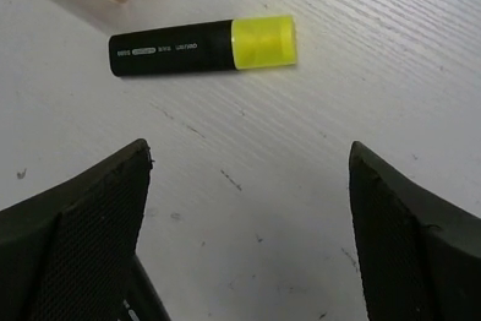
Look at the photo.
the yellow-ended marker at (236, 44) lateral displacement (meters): 0.01 to the left
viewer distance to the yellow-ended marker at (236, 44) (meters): 0.25
